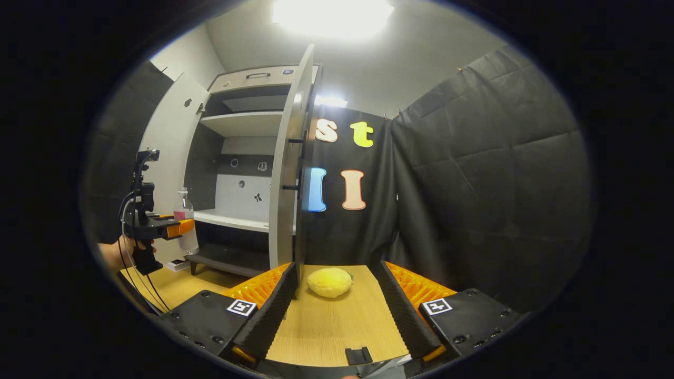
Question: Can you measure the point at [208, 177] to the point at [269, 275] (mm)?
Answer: 793 millimetres.

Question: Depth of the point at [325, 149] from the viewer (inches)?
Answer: 40.7 inches.

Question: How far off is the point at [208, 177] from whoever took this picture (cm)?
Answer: 63.9 centimetres.

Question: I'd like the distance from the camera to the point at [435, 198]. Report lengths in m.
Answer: 0.751 metres.

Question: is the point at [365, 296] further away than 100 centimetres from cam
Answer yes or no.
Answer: No.

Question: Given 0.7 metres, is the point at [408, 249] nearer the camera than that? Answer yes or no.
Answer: No.

